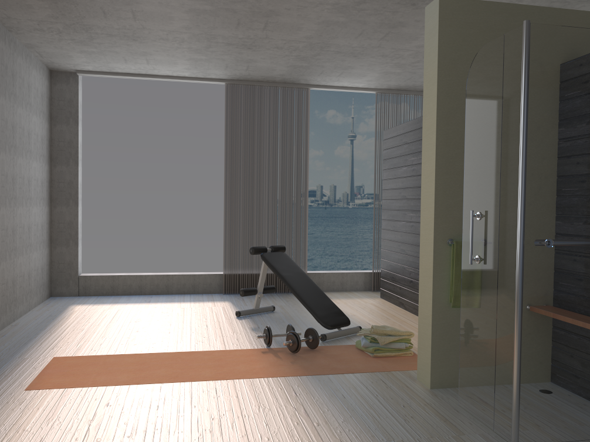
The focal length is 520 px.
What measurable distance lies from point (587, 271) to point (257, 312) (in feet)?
11.8

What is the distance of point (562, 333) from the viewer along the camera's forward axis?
2564 mm

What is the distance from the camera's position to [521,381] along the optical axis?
8.29 ft

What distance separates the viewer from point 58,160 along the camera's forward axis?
6372mm

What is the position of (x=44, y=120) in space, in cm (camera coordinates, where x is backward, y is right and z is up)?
(-606, -292, 117)

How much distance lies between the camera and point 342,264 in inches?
1449

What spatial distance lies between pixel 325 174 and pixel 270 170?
30438 millimetres

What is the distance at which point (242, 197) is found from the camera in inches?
267

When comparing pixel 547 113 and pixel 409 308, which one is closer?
pixel 547 113

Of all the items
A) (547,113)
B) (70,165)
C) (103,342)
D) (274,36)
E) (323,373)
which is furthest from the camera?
(70,165)

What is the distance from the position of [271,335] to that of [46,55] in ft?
13.1

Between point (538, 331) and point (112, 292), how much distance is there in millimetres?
5330

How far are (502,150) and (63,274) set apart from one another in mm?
5538

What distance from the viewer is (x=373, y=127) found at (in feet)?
118

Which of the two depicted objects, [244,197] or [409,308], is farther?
[244,197]

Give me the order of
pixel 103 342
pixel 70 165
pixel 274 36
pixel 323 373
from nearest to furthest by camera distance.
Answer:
pixel 323 373 < pixel 103 342 < pixel 274 36 < pixel 70 165

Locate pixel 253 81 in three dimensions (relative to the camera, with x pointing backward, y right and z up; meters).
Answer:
(-6.69, -0.54, 1.80)

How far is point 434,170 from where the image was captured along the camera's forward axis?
3324 millimetres

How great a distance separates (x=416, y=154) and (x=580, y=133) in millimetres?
3130

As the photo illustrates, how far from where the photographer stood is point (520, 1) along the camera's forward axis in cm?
398

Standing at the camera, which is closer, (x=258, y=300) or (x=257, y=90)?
(x=258, y=300)

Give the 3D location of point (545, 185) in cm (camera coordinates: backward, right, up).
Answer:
(-252, 121, 17)

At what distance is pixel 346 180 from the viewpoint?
120 ft
